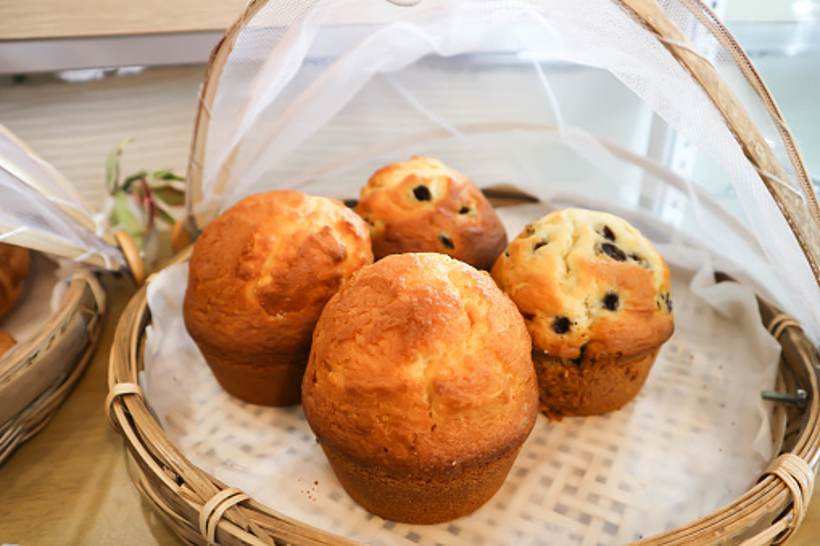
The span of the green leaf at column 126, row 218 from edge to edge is 1.2 cm.
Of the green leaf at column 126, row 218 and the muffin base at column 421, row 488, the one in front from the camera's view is the muffin base.
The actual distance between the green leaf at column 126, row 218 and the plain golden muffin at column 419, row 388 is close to 23.7 cm.
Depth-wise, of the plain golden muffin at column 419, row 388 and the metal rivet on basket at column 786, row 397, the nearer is the plain golden muffin.
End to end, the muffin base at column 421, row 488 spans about 5.0 cm.
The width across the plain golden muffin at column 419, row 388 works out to 7.1 cm.
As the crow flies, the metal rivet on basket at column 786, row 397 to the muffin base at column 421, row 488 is 14.5 cm.
